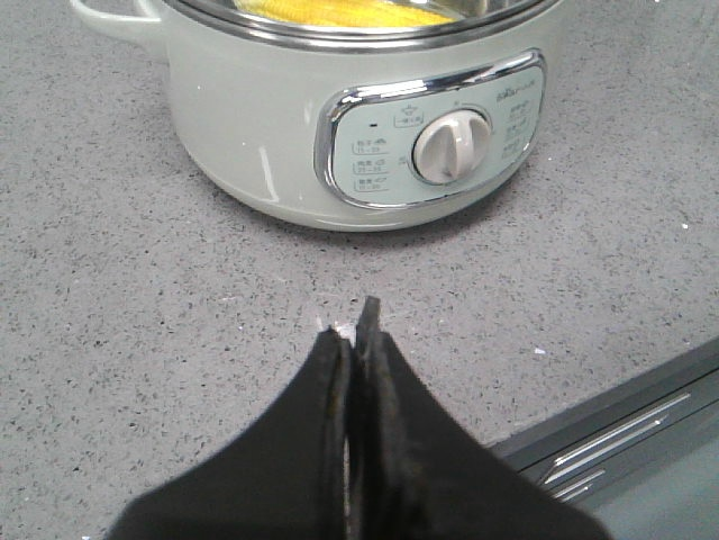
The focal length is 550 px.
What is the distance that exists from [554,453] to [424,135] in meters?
0.18

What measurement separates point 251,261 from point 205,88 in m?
0.10

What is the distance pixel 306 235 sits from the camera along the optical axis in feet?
1.10

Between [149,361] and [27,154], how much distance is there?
19.7 cm

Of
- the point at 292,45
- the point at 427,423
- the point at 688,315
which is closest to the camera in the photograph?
the point at 427,423

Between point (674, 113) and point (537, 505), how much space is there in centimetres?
42.8

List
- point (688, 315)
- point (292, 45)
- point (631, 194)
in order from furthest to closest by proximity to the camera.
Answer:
point (631, 194), point (688, 315), point (292, 45)

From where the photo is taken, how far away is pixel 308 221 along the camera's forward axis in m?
0.30

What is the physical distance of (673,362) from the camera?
0.29 metres

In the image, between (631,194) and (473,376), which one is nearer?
(473,376)

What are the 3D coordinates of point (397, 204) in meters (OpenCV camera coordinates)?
(0.019, -0.021, 0.280)

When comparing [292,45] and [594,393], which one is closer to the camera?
[292,45]

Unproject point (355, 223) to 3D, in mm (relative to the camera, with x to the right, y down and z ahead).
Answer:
(-3, -12, 299)

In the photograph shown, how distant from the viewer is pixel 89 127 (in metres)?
0.40

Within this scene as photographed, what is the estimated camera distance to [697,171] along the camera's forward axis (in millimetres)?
371

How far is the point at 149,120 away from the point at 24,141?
8.5 centimetres

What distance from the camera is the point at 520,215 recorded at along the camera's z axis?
0.35 meters

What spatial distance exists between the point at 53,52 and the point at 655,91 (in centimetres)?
48.2

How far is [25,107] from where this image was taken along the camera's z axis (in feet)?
1.35

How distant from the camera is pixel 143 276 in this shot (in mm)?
316

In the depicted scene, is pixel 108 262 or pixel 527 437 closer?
pixel 527 437

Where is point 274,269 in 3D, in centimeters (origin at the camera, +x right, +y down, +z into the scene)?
(-5.0, 1.4, 31.9)

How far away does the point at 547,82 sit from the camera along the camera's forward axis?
0.28m
